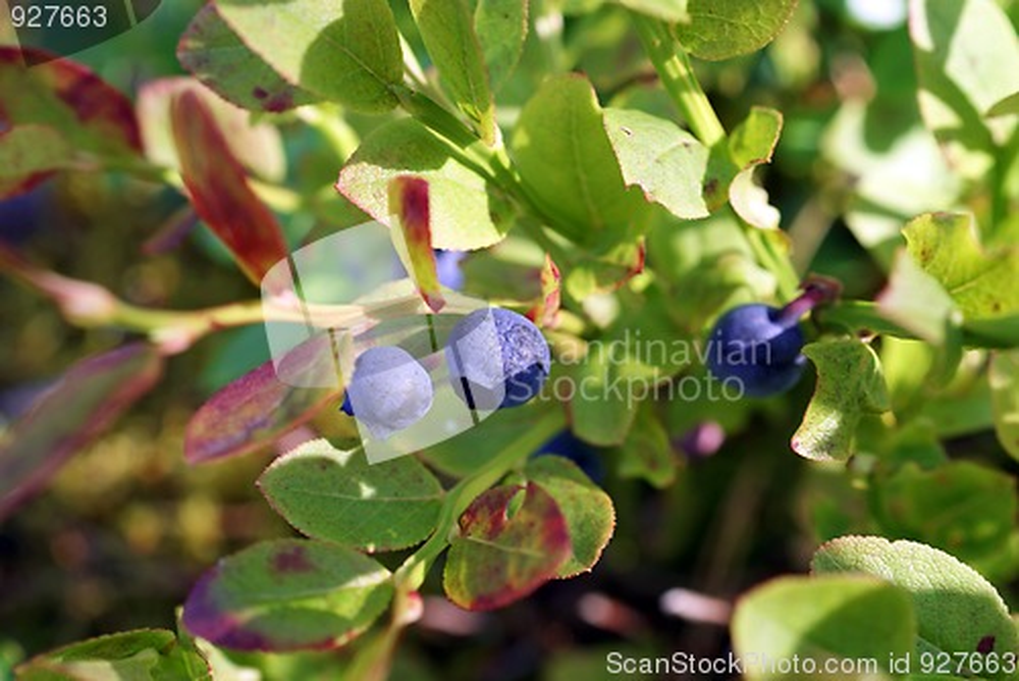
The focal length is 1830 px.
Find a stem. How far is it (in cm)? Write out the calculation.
Location: (469, 494)
Edges: (396, 584), (553, 410)
Span in pixels = sqrt((553 - 396)^2 + (584 - 410)^2) = 234 px
Actual span ≈ 1.8 cm
Depth = focal length * actual span / span in pixels = 1830 * 1.8 / 234 = 14.1 cm
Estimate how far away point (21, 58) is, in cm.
16.3
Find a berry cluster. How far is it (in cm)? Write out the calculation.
Location: (473, 363)
Edges: (341, 406), (547, 345)
Span in pixels = sqrt((547 - 341)^2 + (406 - 345)^2) = 215 px
Actual span ≈ 1.5 cm
Depth = focal length * actual span / span in pixels = 1830 * 1.5 / 215 = 12.8 cm
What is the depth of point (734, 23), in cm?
13.7
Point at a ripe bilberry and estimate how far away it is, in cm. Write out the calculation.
Location: (763, 343)
Edges: (716, 378), (836, 286)
Span in pixels = sqrt((836 - 716)^2 + (378 - 286)^2) = 151 px
Actual span ≈ 1.2 cm
Depth = focal length * actual span / span in pixels = 1830 * 1.2 / 151 = 14.5 cm
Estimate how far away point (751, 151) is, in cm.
14.1
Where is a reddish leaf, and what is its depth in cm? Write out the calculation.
Location: (223, 188)
Edges: (174, 96), (265, 272)
Span in pixels = sqrt((265 - 174)^2 + (272 - 96)^2) = 198 px
Actual span ≈ 1.5 cm
Depth = focal length * actual span / span in pixels = 1830 * 1.5 / 198 = 13.9 cm
